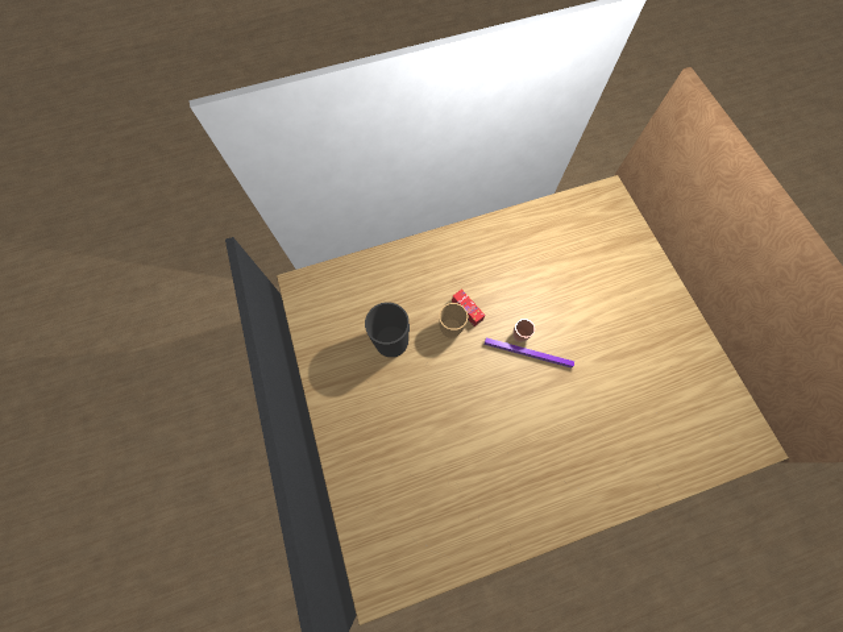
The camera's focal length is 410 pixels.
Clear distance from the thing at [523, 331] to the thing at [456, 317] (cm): 12.5
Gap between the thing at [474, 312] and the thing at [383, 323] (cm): 15.2
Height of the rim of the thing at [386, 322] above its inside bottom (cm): 14.9
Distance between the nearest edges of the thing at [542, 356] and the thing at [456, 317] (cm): 6.4
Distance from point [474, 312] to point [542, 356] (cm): 20.7
